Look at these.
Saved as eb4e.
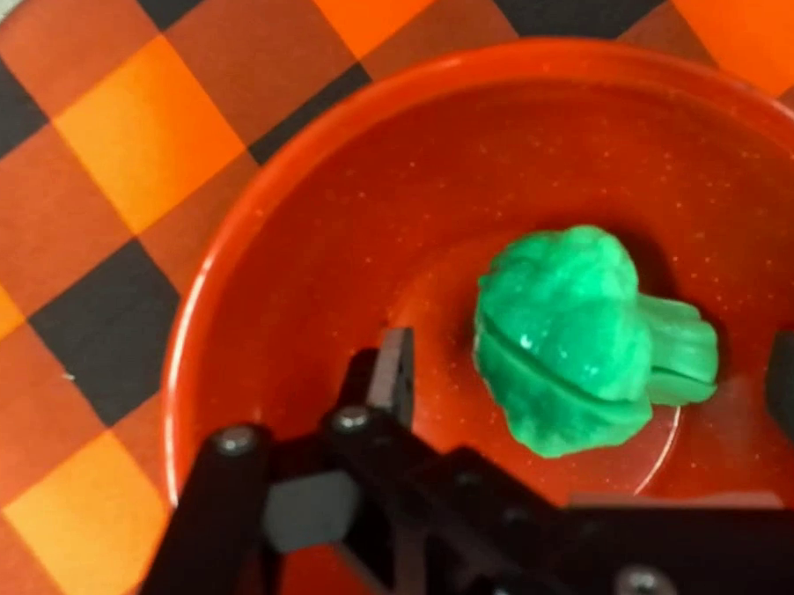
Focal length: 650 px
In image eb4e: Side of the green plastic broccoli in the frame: right.
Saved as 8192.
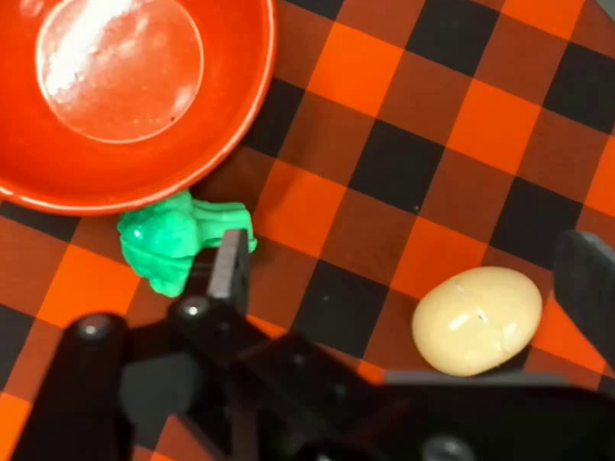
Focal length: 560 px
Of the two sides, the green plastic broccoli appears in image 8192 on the left.
